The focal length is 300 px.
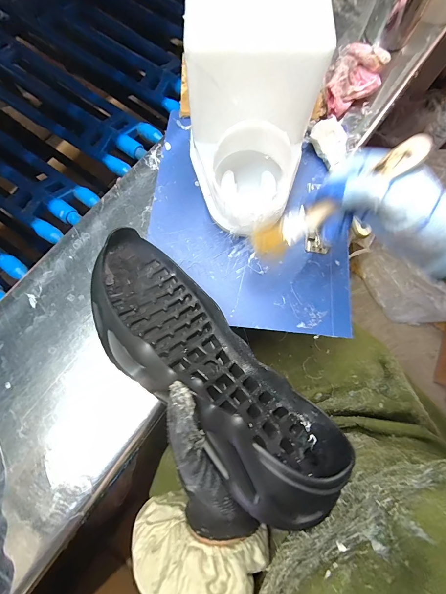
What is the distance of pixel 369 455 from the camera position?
0.302m

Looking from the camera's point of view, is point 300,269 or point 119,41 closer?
point 300,269

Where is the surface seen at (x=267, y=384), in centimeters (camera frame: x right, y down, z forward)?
(4.4, 8.5, 28.8)

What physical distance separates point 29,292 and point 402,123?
134.0 centimetres

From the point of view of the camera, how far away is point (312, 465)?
25.2 cm

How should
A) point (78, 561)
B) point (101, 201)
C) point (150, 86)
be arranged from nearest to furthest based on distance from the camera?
point (101, 201)
point (150, 86)
point (78, 561)

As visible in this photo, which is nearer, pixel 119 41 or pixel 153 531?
pixel 153 531

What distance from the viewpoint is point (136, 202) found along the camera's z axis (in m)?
0.391

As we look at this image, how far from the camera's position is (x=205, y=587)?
21.4 cm

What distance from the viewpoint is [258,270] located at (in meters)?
0.364

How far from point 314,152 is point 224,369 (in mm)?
323

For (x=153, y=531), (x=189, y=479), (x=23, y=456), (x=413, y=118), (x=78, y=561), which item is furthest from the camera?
(x=413, y=118)

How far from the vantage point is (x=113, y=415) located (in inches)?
12.61

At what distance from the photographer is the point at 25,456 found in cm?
30.5

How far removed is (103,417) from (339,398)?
29.1 cm

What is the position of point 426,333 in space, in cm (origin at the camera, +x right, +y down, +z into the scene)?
(71.1, 12.9, 103.2)

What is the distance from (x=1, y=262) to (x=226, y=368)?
340mm

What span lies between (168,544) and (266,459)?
0.382 ft

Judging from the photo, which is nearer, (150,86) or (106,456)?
(106,456)

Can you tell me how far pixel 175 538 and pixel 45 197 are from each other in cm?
44.1

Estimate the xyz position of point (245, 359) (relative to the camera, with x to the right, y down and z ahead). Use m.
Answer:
(0.022, 0.062, 0.293)

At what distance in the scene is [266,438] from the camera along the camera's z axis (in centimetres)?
25.4

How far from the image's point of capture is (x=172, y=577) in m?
0.223
